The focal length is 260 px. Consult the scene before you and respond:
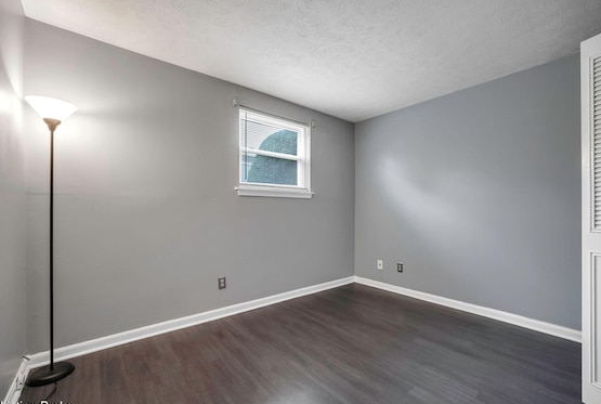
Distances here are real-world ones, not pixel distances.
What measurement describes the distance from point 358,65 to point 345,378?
2571 mm

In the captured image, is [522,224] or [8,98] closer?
[8,98]

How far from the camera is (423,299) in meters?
3.28

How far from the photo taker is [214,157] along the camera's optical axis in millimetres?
2725

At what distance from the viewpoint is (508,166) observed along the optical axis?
8.70ft

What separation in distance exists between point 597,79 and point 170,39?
2.87m

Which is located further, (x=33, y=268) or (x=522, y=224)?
(x=522, y=224)

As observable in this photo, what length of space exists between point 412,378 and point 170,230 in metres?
2.25

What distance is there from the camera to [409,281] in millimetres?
3418

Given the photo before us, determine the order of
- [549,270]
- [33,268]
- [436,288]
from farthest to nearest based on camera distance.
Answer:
[436,288], [549,270], [33,268]

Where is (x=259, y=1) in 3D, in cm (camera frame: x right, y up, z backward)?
(-27, 131, -169)

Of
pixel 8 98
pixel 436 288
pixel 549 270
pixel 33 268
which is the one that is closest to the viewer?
pixel 8 98

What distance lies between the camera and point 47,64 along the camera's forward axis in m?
1.93

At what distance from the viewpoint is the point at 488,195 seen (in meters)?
2.78

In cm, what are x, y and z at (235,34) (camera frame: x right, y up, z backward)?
(-50, 131, -201)

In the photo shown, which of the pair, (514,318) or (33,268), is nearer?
(33,268)

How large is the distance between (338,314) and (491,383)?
54.5 inches

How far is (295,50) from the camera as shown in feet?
7.28

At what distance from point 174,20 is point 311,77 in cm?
131

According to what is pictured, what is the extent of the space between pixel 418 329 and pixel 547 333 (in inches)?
44.8

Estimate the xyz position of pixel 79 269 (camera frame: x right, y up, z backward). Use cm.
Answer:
(-168, -51, -204)

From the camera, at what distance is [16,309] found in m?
1.67

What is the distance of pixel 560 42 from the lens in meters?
2.10
